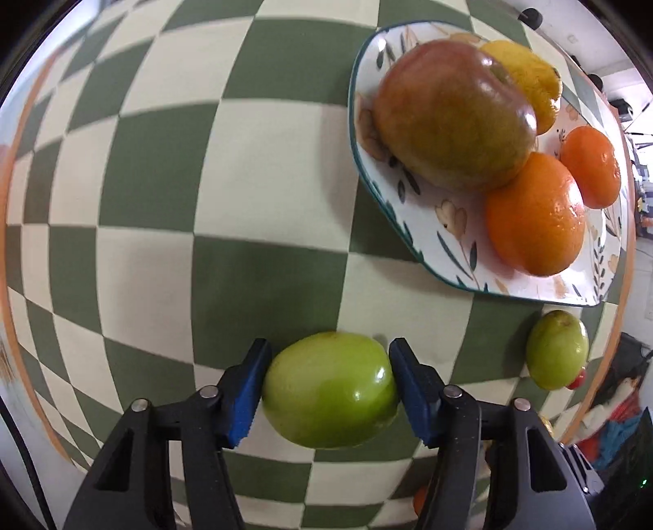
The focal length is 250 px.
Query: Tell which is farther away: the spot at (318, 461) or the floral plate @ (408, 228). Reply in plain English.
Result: The spot at (318, 461) is deeper.
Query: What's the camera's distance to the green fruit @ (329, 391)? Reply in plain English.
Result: Somewhere near 8.5 cm.
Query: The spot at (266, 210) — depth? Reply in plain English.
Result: 11.3 cm, roughly.
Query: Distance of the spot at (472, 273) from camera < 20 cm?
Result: Yes
